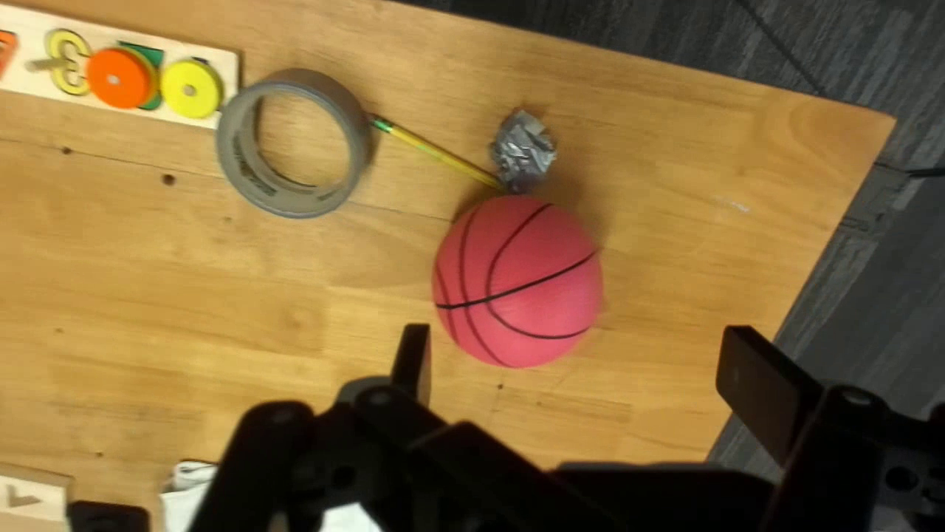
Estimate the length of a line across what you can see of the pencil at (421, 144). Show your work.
Physical span ~ 10.5 cm
Opposite edges: (373, 119), (502, 186)
Span in the image = sqrt((502 - 373)**2 + (186 - 119)**2) = 145 px
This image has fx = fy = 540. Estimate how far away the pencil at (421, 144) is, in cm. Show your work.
Distance = focal length * physical span / span in the image = 540 * 10.5 / 145 = 39.1 cm
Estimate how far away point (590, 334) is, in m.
0.478
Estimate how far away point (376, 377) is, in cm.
48.7
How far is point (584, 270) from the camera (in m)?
0.358
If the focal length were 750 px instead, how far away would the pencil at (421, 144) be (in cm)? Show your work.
Distance = focal length * physical span / span in the image = 750 * 10.5 / 145 = 54.3 cm
